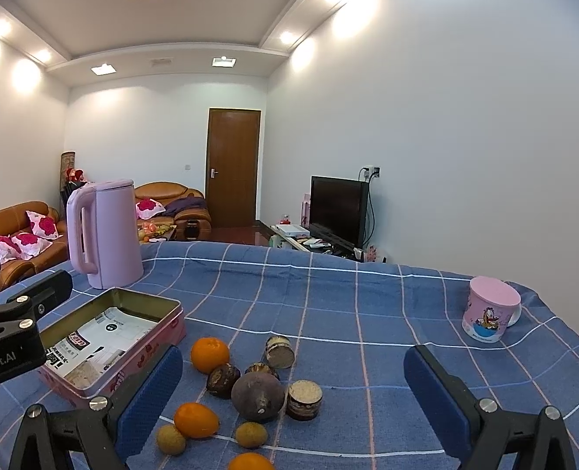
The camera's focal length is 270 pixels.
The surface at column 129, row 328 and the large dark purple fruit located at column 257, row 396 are twenty-five centimetres apart.
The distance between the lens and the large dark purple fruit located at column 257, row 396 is twenty centimetres.
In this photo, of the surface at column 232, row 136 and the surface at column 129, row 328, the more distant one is the surface at column 232, row 136.
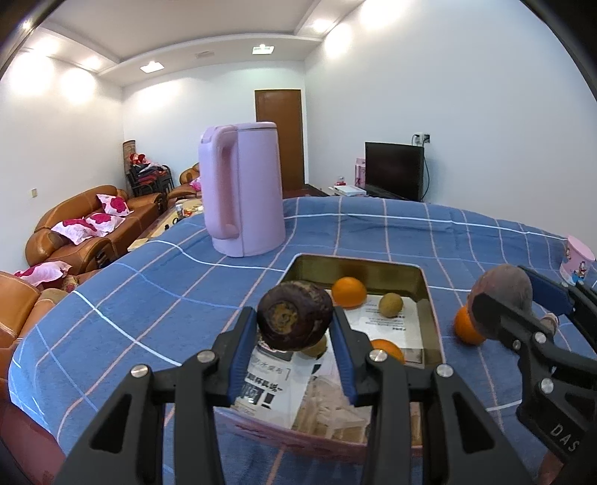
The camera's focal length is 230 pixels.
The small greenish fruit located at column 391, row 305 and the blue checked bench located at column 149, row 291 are thirty centimetres apart.
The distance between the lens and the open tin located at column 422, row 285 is twenty-one centimetres.
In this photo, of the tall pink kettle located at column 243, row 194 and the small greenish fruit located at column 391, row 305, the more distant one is the tall pink kettle.
